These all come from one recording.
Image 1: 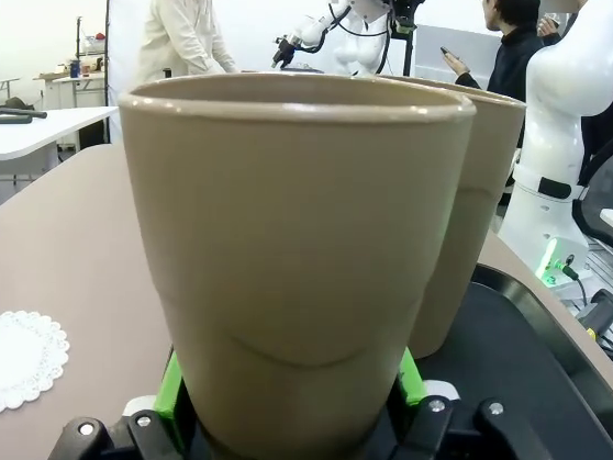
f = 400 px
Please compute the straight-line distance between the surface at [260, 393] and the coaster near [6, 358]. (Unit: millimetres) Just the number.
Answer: 212
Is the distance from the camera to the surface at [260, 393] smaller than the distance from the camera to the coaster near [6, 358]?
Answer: Yes.
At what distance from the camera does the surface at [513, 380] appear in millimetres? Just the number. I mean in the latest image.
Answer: 216
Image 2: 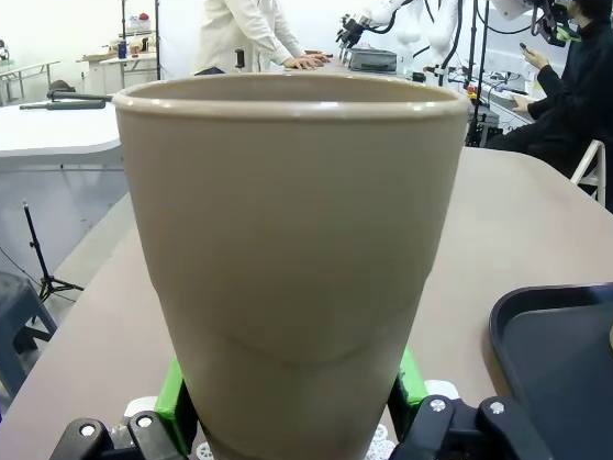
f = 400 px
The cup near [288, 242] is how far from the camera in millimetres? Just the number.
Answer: 58
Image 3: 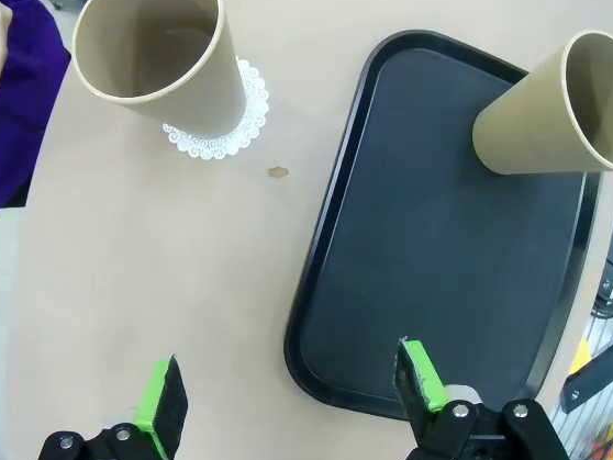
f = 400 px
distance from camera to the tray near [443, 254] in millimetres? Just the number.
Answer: 335
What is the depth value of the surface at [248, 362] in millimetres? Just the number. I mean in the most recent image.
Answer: 337
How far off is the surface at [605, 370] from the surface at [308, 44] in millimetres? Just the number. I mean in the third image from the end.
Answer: 1964
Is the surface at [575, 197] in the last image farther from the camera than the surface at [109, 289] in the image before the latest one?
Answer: Yes.
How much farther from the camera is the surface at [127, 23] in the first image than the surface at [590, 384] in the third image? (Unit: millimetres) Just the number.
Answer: 1994
